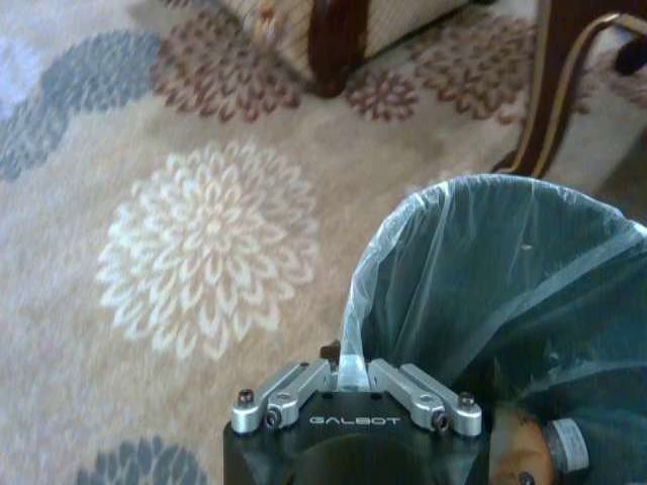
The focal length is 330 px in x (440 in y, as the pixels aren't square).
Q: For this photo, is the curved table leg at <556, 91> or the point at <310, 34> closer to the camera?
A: The curved table leg at <556, 91>
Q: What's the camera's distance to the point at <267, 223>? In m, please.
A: 0.687 m
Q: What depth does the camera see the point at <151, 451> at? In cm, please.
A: 46.9 cm
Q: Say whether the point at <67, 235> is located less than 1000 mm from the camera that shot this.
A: Yes
